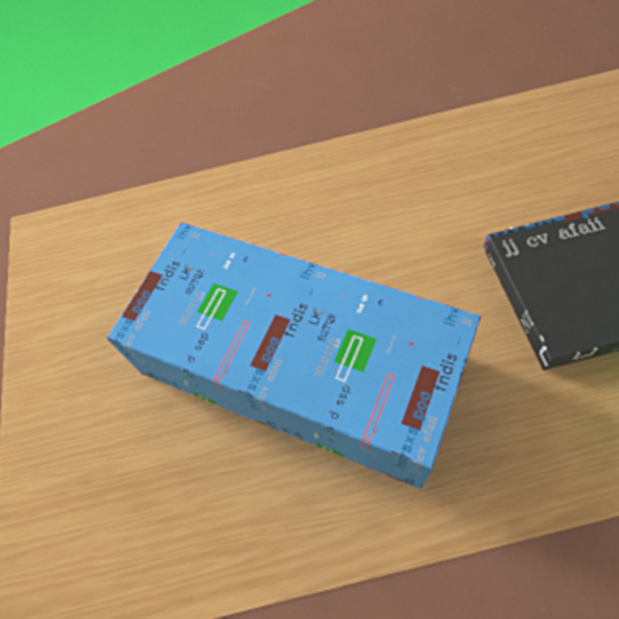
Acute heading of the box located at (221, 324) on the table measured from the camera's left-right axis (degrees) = 23
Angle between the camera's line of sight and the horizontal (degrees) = 62
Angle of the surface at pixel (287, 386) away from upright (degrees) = 90
